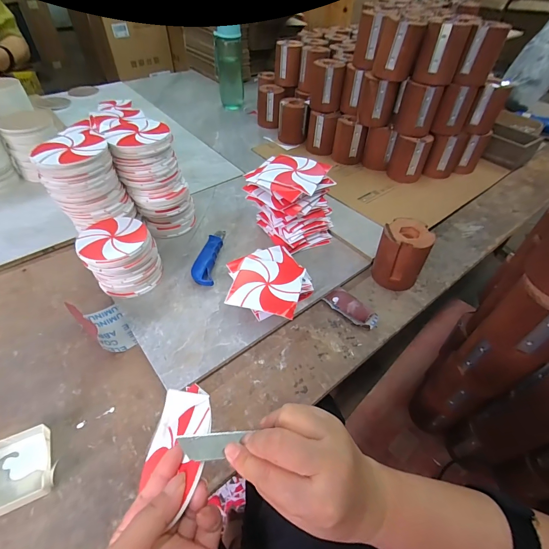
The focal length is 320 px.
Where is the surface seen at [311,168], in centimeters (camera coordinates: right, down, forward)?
(6.7, -19.2, 57.5)

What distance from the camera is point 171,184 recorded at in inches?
21.71

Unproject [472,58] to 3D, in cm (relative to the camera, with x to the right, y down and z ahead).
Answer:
(40.1, -43.8, 64.6)

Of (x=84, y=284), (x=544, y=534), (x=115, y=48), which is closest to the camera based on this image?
(x=544, y=534)

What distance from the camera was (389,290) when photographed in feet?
1.81

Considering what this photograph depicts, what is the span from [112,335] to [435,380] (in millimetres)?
539

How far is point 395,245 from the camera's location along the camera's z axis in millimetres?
497

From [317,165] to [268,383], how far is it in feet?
1.27

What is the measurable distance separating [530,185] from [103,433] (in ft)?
3.36

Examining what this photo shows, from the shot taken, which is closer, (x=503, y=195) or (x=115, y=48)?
(x=503, y=195)

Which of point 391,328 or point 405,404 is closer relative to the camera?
point 391,328

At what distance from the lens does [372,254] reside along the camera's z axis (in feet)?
1.92

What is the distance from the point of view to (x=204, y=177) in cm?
76.5

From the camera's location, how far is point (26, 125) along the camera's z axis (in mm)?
686

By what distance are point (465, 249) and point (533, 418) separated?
0.32 meters

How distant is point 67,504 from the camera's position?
0.34 m

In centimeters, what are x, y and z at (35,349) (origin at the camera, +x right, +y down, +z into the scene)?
(-35.0, 11.0, 46.6)

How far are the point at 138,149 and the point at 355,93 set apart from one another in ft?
1.82

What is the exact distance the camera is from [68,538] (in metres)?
0.32

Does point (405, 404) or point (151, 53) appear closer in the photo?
point (405, 404)

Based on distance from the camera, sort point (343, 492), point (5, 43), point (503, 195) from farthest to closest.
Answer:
point (5, 43) > point (503, 195) > point (343, 492)

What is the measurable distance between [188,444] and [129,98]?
1180 mm

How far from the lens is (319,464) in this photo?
0.19m
